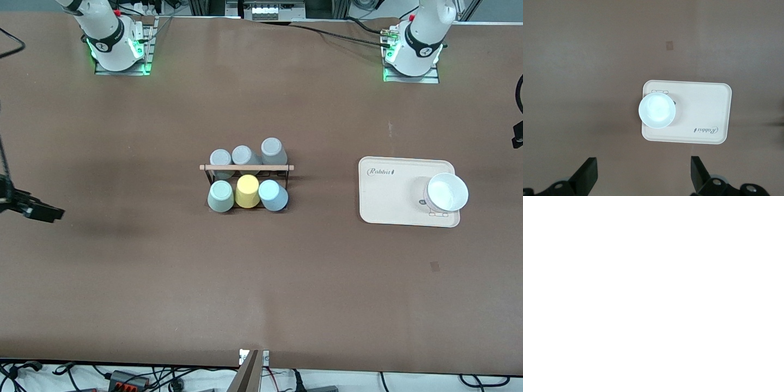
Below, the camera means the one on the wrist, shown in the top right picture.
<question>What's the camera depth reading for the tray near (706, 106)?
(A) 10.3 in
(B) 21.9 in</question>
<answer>(B) 21.9 in</answer>
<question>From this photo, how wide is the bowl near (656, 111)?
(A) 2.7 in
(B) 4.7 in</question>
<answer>(B) 4.7 in</answer>
